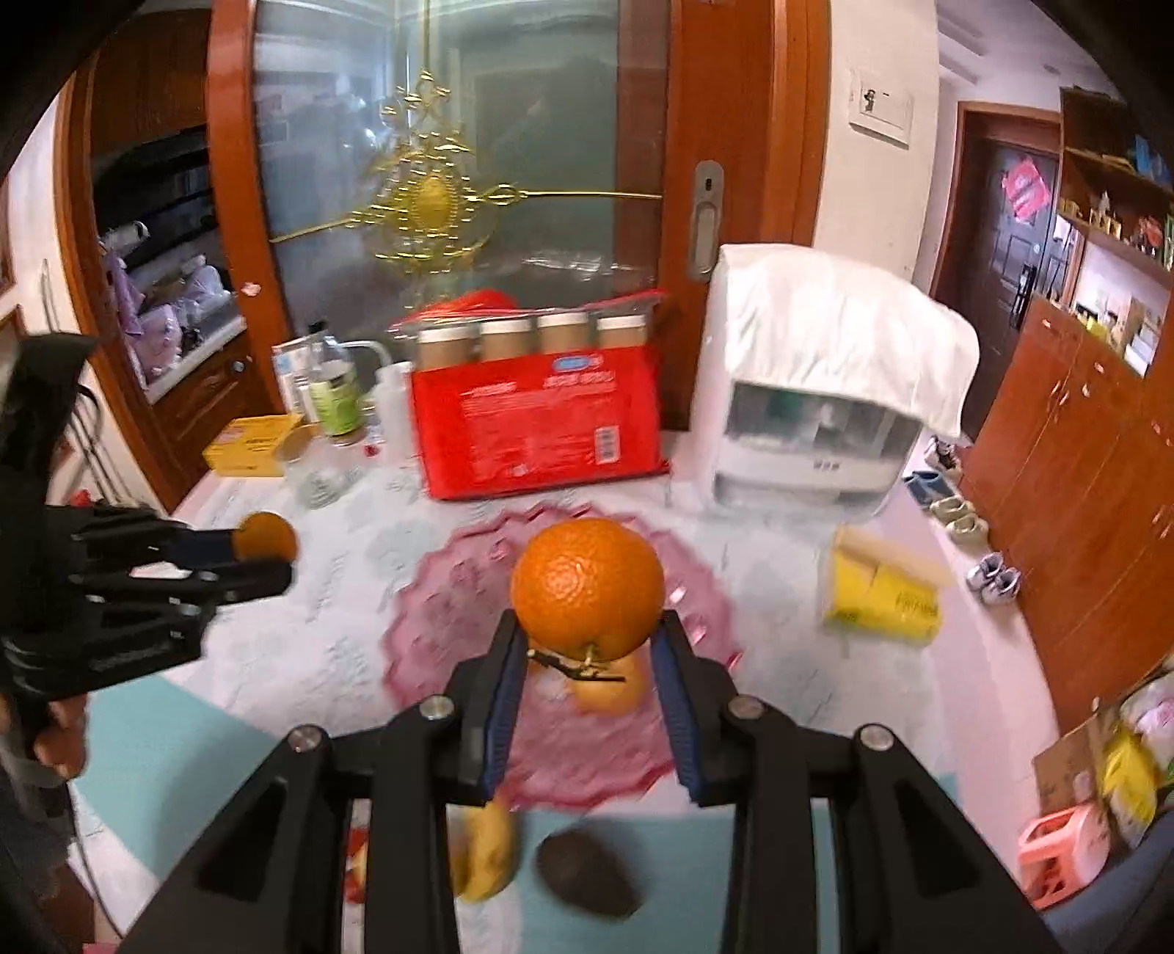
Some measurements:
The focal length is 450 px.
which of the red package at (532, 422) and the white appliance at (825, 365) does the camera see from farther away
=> The red package
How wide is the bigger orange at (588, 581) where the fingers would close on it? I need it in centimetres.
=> ~3.8 centimetres
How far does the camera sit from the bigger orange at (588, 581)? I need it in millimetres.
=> ~103 millimetres
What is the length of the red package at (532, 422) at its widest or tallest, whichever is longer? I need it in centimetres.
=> ~27.8 centimetres
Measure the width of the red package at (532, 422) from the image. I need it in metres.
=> ~0.150 metres
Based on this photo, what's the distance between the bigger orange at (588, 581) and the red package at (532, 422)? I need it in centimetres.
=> ~39.8 centimetres
